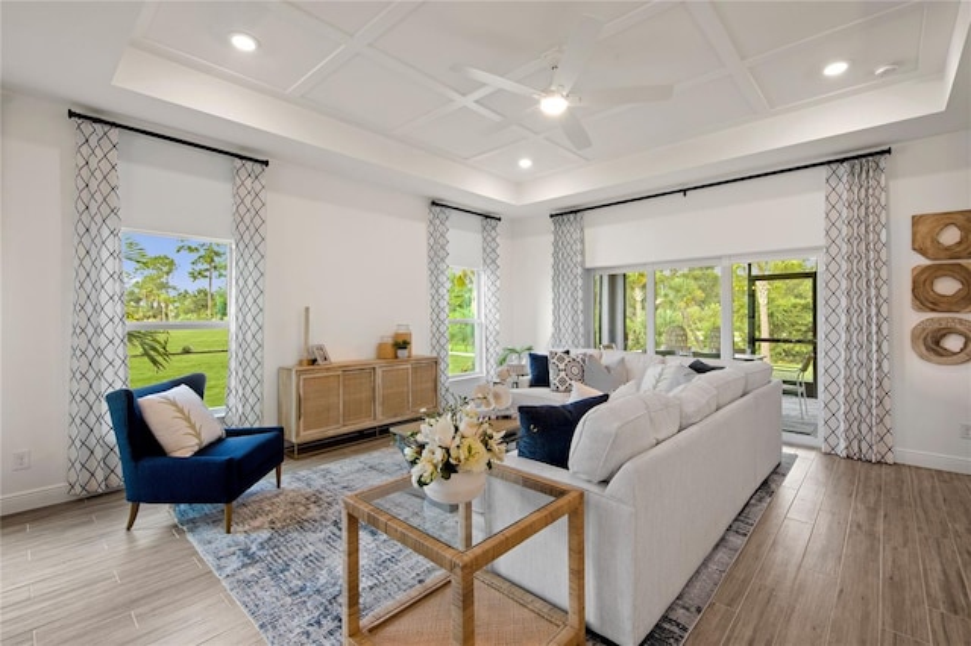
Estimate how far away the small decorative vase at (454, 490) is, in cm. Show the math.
Edges: (424, 492), (486, 477)
Real span ≈ 24.1 cm
Apparent span = √((486 − 424)² + (492 − 477)²) = 64 px
Focal length ≈ 450 px
Distance = focal length × real span / apparent span = 450 × 24.1 / 64 = 169.5 cm
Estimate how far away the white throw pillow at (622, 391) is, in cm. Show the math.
Edges: (610, 395), (638, 385)
Real span ≈ 22.8 cm
Apparent span = √((638 − 610)² + (395 − 385)²) = 30 px
Distance = focal length × real span / apparent span = 450 × 22.8 / 30 = 342.0 cm
